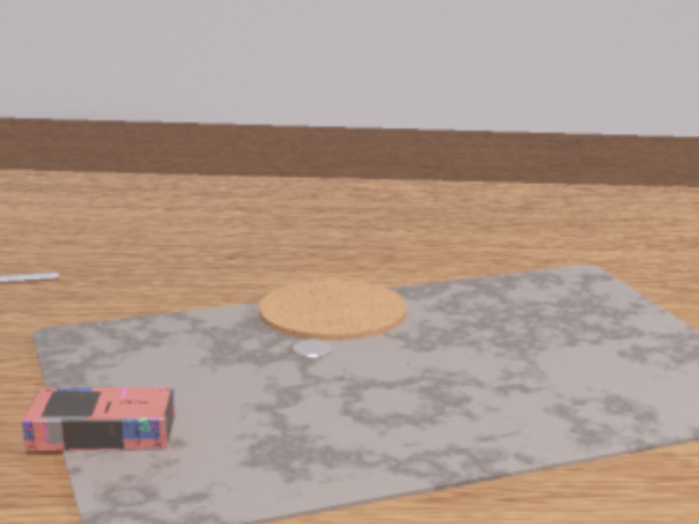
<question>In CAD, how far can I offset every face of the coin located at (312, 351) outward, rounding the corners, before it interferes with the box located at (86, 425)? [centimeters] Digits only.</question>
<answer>9.2</answer>
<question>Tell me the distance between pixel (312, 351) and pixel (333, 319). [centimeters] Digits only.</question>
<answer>4.4</answer>
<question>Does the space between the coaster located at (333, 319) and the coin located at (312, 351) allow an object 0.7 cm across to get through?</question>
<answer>No</answer>
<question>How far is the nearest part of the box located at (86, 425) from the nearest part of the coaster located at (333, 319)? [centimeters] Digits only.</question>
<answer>11.3</answer>
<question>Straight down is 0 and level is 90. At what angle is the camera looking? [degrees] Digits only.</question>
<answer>70</answer>
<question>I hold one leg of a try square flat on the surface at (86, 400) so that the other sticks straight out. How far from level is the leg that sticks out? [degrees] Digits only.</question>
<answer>90</answer>
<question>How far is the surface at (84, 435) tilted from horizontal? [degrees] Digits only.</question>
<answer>90</answer>
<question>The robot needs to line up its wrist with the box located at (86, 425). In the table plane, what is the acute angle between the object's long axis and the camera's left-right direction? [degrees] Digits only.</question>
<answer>1</answer>
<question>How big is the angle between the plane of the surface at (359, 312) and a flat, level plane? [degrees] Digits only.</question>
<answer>0</answer>
